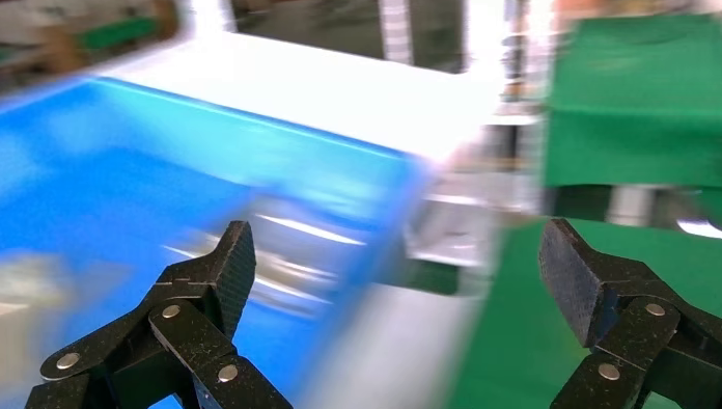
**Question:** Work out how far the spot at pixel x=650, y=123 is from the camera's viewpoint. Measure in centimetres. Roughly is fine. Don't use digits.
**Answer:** one hundred fourteen centimetres

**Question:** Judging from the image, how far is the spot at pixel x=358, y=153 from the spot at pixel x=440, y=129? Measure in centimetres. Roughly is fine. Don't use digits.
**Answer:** seventeen centimetres

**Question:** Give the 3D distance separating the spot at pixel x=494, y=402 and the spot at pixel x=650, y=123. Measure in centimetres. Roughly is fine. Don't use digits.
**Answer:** ninety-six centimetres

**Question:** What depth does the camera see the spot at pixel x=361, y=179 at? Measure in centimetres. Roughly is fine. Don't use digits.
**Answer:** thirty-seven centimetres

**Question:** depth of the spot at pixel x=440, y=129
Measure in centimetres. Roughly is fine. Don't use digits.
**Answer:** fifty centimetres

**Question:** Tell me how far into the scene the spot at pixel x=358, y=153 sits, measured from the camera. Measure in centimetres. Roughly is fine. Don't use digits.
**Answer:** thirty-six centimetres

